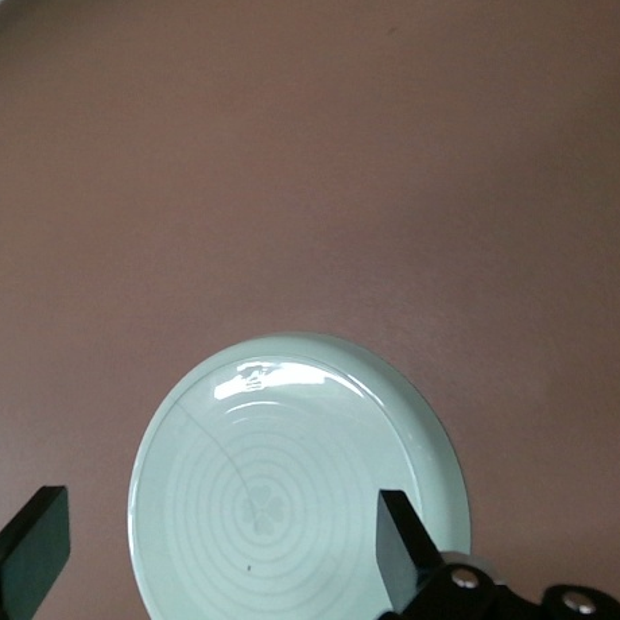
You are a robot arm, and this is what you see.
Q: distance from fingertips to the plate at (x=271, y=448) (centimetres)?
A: It's 8.9 centimetres.
